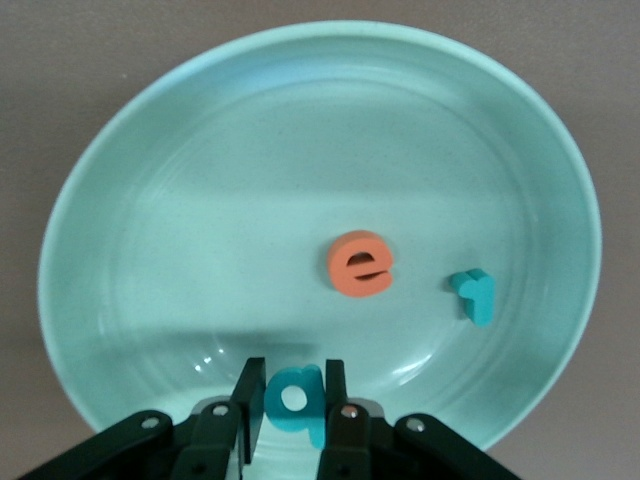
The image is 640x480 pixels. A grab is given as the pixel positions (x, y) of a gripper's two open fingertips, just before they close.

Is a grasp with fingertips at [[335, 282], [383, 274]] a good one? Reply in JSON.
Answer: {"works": false, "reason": "too_narrow"}

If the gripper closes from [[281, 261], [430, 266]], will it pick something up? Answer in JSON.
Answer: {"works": true}

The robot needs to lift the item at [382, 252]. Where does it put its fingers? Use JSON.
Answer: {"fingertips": [[303, 286], [413, 236]]}

